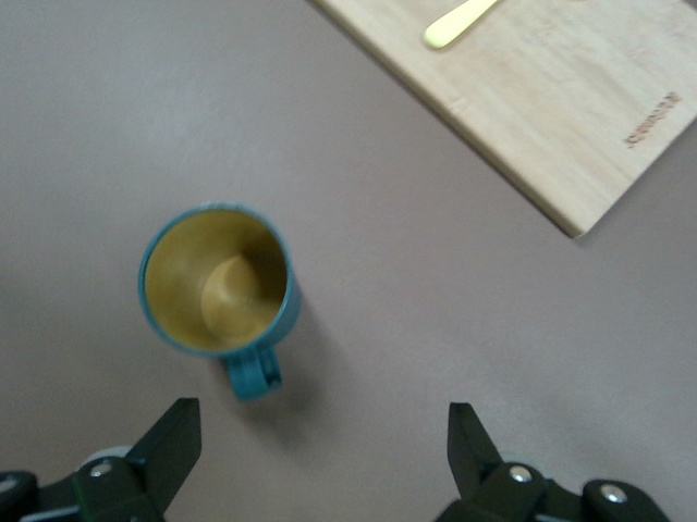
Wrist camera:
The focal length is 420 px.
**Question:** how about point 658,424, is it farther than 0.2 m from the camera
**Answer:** yes

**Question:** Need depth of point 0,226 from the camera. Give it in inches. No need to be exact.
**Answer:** ~13 in

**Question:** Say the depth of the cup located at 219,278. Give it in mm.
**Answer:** ~319 mm

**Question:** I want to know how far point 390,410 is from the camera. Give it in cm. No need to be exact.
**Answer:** ~30 cm

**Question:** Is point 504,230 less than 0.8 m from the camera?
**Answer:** yes

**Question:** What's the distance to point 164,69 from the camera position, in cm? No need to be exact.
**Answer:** ~36 cm

